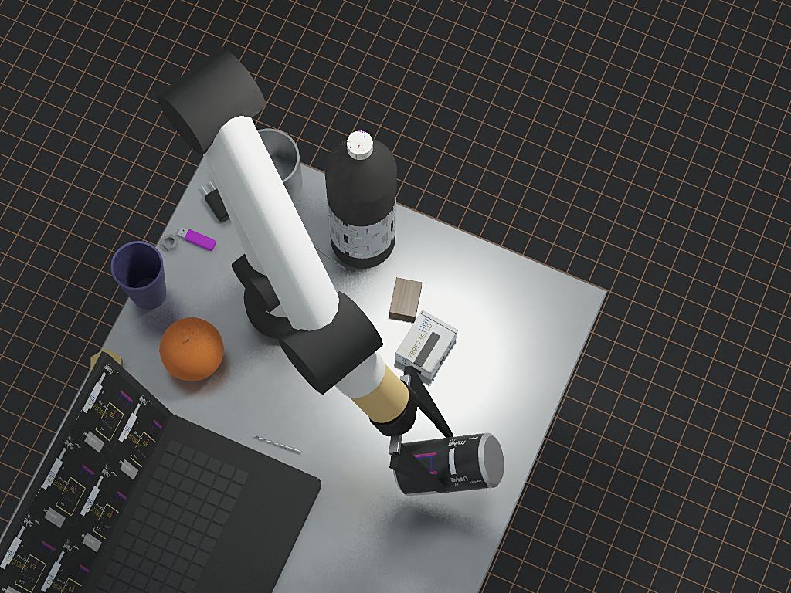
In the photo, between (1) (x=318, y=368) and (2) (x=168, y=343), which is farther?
(2) (x=168, y=343)

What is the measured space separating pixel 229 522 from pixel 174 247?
384mm

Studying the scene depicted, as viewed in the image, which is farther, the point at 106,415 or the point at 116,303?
the point at 116,303

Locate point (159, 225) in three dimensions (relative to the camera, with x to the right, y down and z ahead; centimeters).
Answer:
(-42.6, -12.9, 282.7)

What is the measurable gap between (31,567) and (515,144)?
1367 mm

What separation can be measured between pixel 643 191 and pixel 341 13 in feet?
2.181

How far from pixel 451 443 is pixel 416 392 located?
0.082 meters

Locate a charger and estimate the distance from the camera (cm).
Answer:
(216, 204), 212.1 cm

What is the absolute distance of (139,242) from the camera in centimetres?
200.5

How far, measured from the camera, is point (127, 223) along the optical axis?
2.828 meters

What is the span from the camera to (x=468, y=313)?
82.36 inches

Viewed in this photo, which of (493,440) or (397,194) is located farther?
(397,194)

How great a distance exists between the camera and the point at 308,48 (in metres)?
2.945

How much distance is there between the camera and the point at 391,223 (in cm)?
201.2

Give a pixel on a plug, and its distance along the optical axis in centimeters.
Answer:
[197,238], 211.5 centimeters

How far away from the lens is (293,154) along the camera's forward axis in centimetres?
212.0

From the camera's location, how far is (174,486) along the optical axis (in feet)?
6.560

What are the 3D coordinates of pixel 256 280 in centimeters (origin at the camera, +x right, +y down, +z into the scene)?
(-17.0, -1.9, 191.3)

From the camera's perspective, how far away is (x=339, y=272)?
2.109 metres
